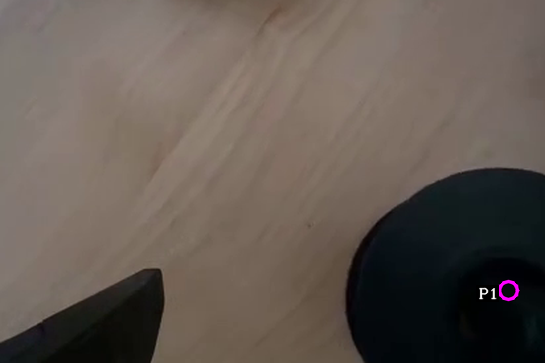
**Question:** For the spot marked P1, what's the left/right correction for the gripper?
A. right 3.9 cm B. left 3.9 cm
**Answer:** A. right 3.9 cm

